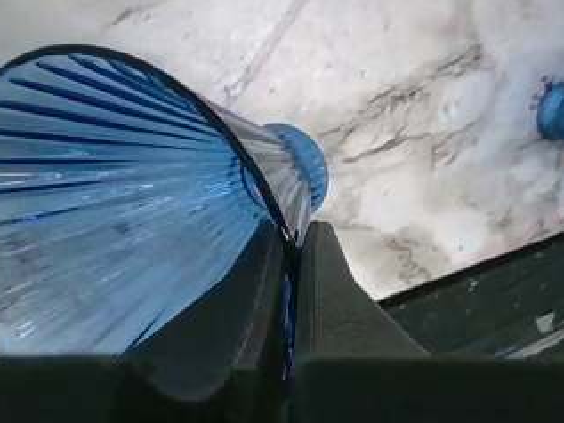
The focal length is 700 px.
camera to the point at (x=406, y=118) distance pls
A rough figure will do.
12in

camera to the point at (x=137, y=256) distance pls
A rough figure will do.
7in

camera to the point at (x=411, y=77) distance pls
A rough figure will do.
12in

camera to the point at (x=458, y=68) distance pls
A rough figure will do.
12in

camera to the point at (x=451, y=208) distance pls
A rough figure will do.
13in

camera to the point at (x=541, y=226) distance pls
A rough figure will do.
15in

